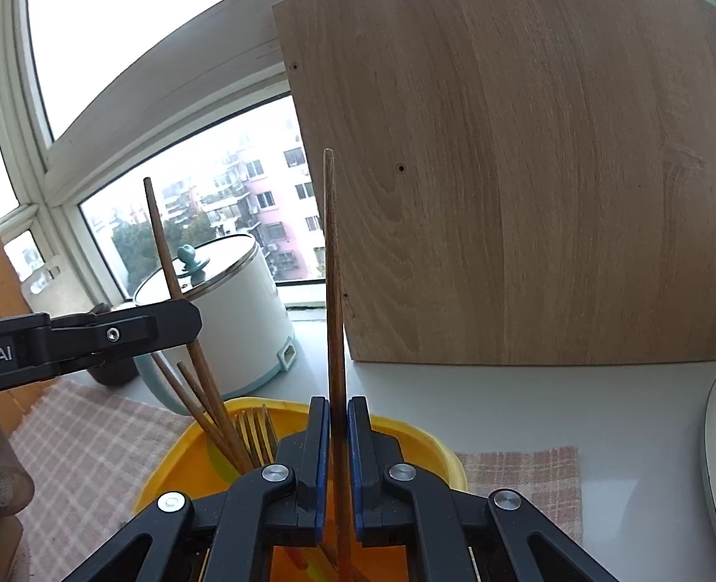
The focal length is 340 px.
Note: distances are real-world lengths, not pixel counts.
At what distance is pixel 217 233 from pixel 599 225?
0.54 metres

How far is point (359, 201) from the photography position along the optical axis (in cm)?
30.8

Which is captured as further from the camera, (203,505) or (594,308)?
(594,308)

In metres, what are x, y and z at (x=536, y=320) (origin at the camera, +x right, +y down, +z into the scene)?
(0.173, 0.025, 0.295)

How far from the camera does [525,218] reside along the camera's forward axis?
263 mm

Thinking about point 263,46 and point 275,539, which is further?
point 263,46

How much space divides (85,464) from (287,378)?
1.063ft

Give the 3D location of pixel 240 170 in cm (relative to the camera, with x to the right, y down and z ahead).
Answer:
(-17.2, -18.2, 46.0)

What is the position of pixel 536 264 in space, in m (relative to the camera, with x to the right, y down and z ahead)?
(0.160, -0.027, 0.274)

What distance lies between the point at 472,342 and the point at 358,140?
22.3cm

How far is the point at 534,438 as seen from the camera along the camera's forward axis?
24.4 centimetres

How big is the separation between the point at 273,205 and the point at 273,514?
18.40 inches

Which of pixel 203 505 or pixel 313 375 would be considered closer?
pixel 203 505

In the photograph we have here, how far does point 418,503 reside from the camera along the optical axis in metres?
0.06

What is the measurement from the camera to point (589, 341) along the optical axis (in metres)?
0.28

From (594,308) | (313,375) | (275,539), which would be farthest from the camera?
(313,375)

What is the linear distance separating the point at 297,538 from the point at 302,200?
1.477ft

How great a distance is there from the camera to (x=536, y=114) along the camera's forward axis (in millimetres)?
223

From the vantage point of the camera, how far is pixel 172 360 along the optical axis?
306 millimetres

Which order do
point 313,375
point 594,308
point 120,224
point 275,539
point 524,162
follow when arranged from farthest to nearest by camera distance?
1. point 120,224
2. point 313,375
3. point 594,308
4. point 524,162
5. point 275,539

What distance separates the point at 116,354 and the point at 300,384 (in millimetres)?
294

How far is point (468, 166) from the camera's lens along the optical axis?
0.26m

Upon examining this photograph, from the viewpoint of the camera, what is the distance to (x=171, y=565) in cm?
4.0
